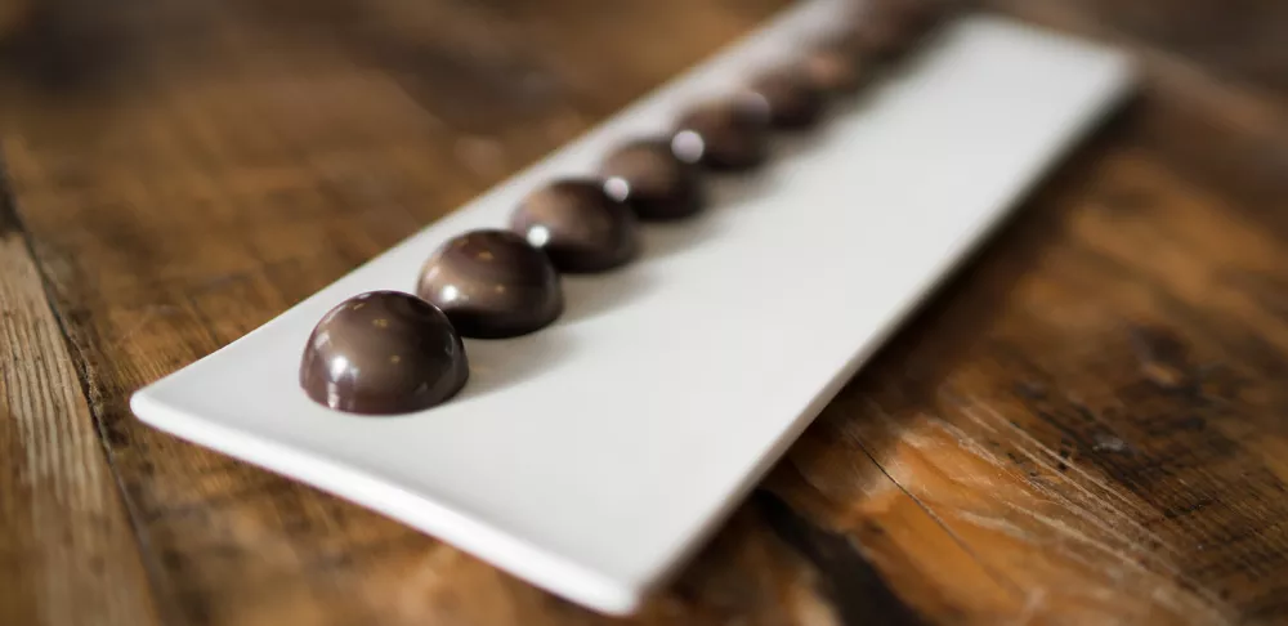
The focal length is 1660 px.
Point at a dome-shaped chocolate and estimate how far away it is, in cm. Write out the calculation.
Pixel: (383, 356)
Opposite edges: (300, 362), (464, 352)
Apparent size = sqrt((464 - 300)^2 + (362 - 352)^2) = 164 px
True size: about 2.8 cm
Distance = focal length * true size / apparent size = 1660 * 2.8 / 164 = 28.3 cm
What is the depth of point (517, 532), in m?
0.26
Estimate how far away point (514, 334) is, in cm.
30.9
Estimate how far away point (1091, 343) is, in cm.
34.3
